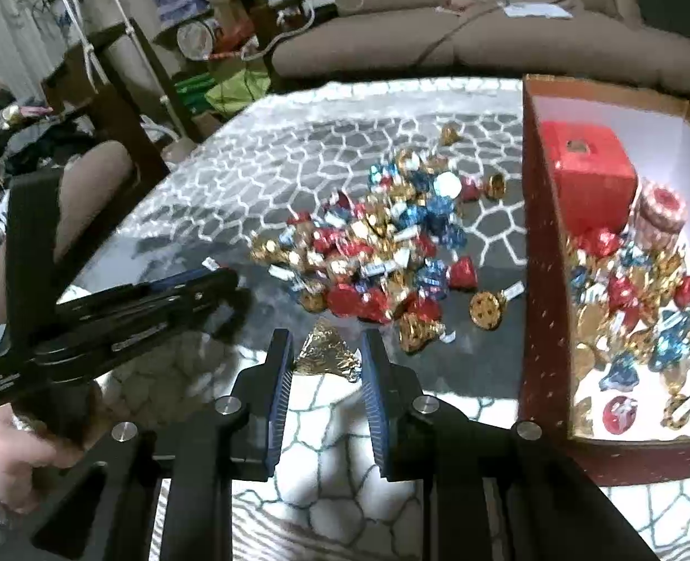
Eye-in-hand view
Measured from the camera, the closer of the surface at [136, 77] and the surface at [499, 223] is the surface at [499, 223].
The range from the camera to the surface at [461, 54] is 29 in.
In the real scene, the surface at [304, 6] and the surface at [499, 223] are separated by 53 in, point to point.
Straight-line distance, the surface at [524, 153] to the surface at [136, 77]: 68 in.
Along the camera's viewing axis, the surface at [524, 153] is 9 in out.
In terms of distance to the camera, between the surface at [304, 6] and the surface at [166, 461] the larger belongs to the surface at [304, 6].
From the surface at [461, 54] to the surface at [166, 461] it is 39 in.
